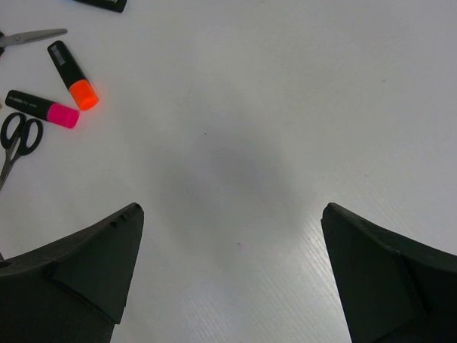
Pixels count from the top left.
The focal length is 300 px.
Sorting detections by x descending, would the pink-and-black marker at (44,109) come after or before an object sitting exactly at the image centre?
After.
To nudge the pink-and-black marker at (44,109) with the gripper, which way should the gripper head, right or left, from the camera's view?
Left.
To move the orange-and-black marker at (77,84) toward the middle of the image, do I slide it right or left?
Right.
